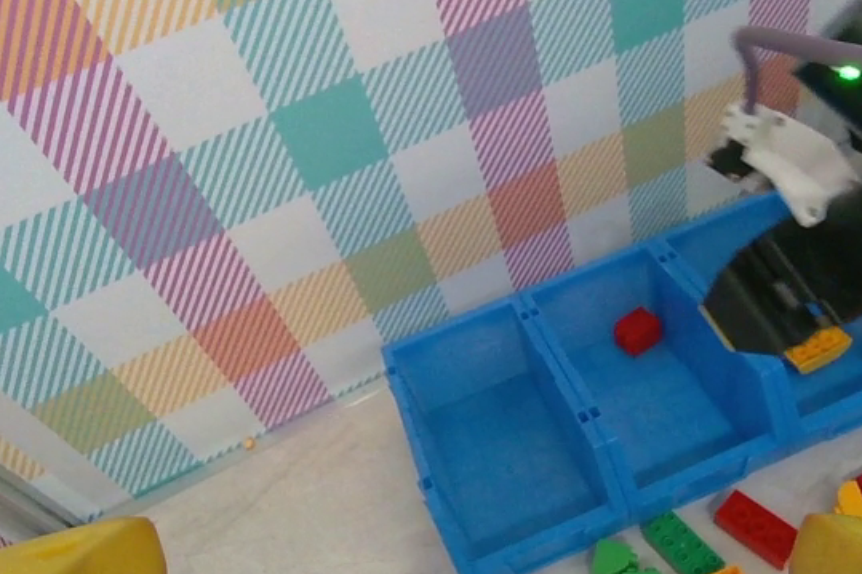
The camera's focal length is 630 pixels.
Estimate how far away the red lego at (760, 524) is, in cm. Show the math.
True size: about 3.5 cm
Endpoints: (745, 546), (769, 512)
Size in pixels = sqrt((769 - 745)^2 + (546 - 512)^2) = 42 px
Distance = focal length * true size / size in pixels = 630 * 3.5 / 42 = 52.5 cm
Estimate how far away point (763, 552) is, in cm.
51.3
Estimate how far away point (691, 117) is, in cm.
75.5
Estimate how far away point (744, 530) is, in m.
0.52
